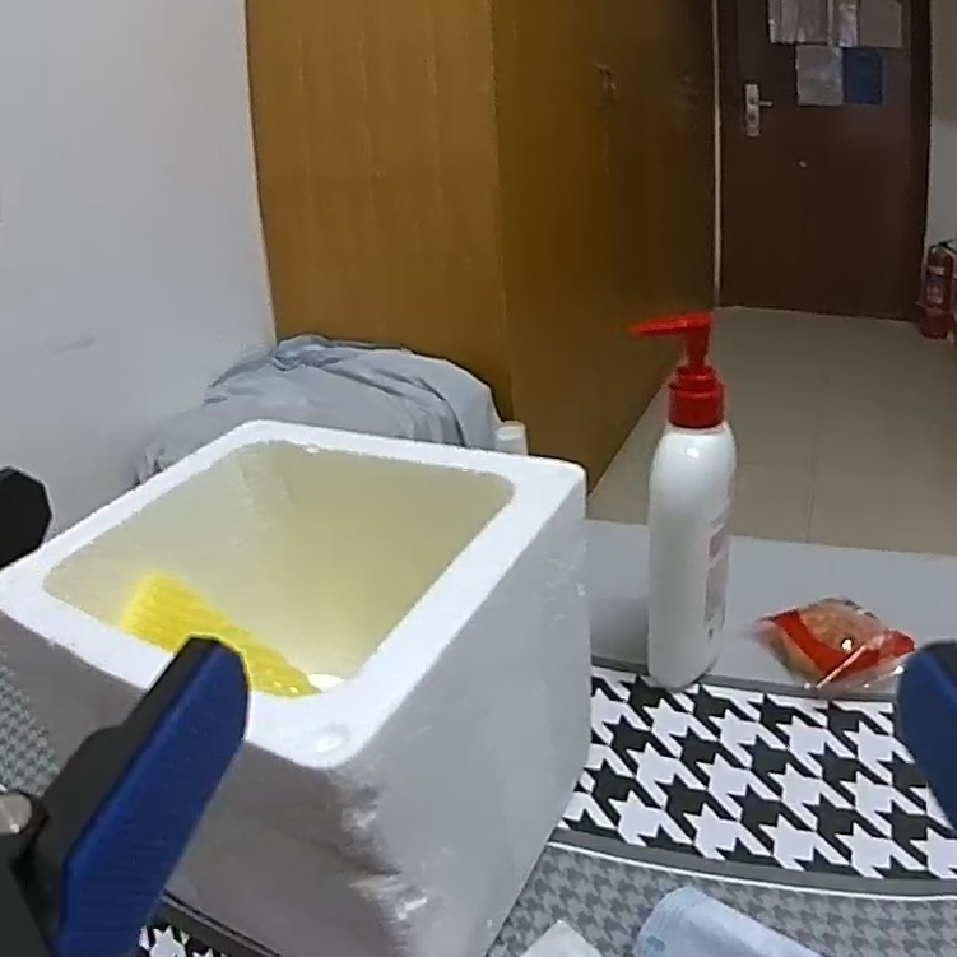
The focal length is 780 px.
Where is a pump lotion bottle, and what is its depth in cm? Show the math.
Position in the image: (693, 458)
Endpoints: (648, 502), (730, 499)
Apparent size = √((730 − 648)² + (502 − 499)²) = 82 px
Physical size ≈ 4.1 cm
Depth = focal length × physical size / apparent size = 780 × 4.1 / 82 = 39.0 cm
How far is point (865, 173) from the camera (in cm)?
345.2
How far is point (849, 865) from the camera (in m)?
0.291
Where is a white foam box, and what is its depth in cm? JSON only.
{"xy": [381, 814], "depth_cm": 18.1}
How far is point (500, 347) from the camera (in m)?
1.548
